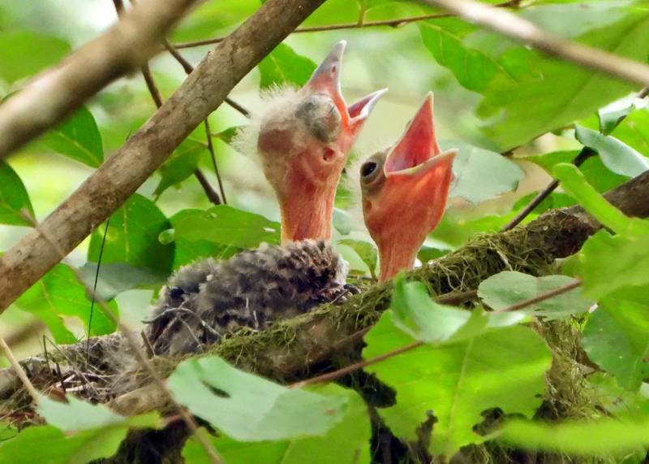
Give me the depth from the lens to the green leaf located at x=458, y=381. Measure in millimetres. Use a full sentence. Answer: From the viewpoint of this photo, the green leaf located at x=458, y=381 is 398 millimetres away.
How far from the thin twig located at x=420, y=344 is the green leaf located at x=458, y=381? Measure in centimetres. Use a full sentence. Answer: The 3D distance between the green leaf located at x=458, y=381 and the thin twig located at x=420, y=344 comes to 1.9 centimetres.
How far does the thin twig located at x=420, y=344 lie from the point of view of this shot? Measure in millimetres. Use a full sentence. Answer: The thin twig located at x=420, y=344 lies at roughly 389 millimetres from the camera.
